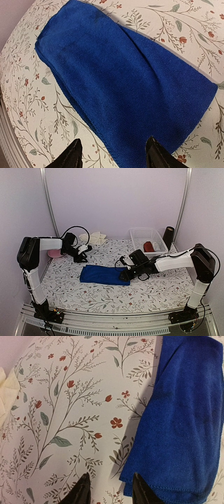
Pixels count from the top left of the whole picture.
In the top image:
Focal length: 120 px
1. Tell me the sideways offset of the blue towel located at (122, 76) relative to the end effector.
right: 1.1 cm
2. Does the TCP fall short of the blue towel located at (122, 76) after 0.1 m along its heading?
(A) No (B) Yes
A
